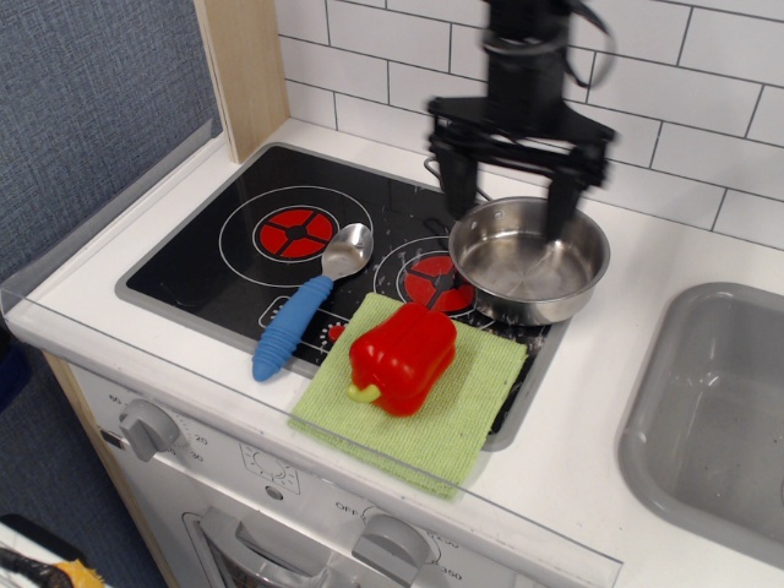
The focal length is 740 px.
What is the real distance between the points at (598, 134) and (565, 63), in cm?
4.5
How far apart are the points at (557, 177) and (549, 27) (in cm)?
7.4
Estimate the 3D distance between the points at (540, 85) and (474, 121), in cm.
4.3
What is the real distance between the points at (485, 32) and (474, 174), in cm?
9.5
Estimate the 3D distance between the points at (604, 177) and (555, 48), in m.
0.07
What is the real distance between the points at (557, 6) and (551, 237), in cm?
12.2
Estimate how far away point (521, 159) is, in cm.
39.7
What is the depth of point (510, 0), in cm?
33.7
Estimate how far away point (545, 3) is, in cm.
33.1
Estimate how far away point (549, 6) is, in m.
0.34
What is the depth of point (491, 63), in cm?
36.1
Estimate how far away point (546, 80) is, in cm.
36.6
